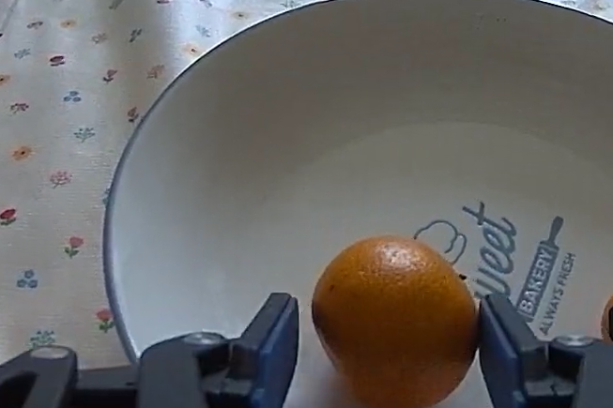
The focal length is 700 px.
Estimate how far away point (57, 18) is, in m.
0.299
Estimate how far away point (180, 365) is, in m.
0.092
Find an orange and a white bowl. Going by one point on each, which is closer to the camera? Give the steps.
Orange: pixel (390, 311), depth ≈ 13.7 cm
White bowl: pixel (511, 133), depth ≈ 24.4 cm
Comparison: 13.7 < 24.4
Answer: orange
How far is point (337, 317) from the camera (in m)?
0.141
